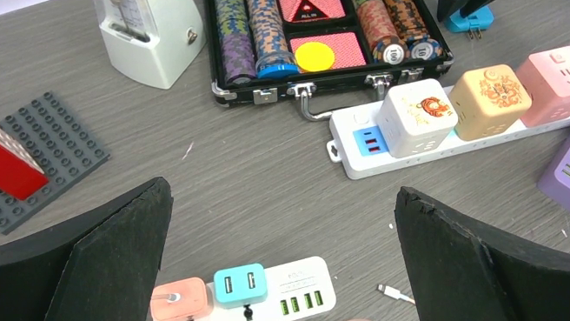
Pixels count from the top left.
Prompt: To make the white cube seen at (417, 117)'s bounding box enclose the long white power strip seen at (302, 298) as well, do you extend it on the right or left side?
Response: Left.

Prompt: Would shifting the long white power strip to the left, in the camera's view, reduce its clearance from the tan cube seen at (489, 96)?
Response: No.

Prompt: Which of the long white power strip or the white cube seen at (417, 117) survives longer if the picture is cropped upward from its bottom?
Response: The white cube.

